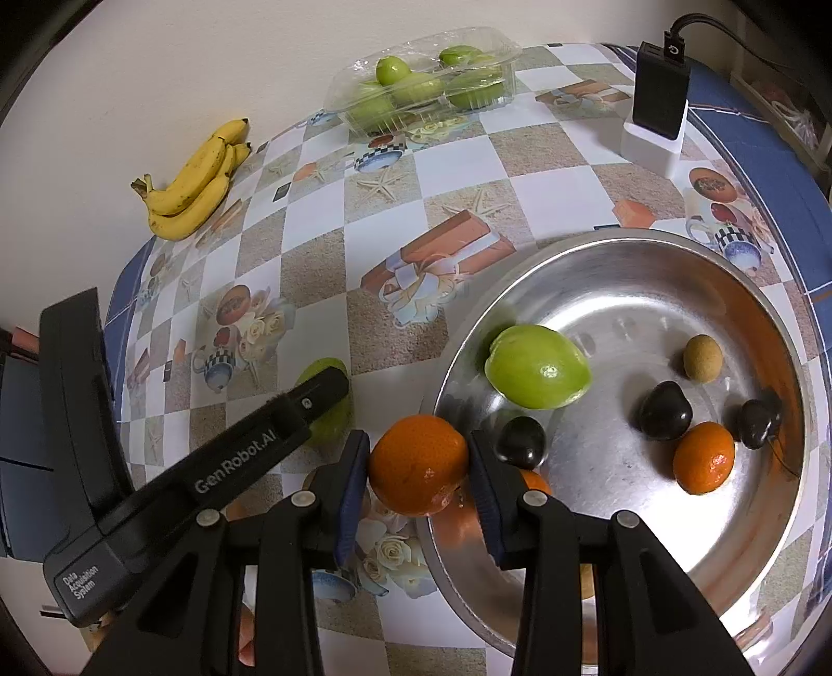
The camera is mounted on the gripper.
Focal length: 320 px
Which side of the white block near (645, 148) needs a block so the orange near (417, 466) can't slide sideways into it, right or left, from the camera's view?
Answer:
Left
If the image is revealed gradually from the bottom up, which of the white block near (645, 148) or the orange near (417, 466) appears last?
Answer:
The white block
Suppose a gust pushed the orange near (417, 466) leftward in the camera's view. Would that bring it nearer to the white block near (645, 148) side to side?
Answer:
No
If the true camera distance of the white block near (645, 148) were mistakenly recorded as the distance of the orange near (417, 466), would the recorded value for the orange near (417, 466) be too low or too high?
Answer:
Too high
